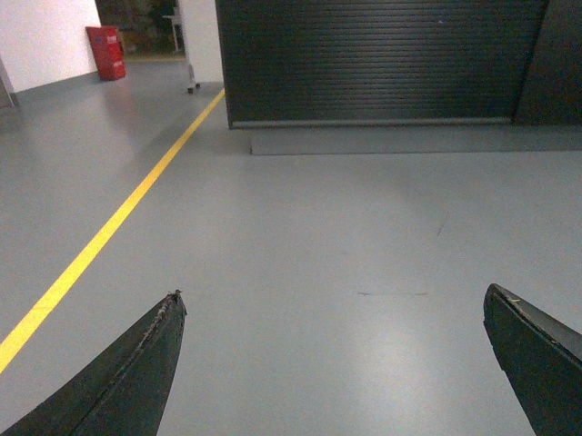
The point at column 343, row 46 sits 59.7 in from the camera.
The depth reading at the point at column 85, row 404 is 2.5 in.
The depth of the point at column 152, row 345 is 3.2 in.
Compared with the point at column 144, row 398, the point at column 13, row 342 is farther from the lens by 29.3 in.
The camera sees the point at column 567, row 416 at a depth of 2.9 in.
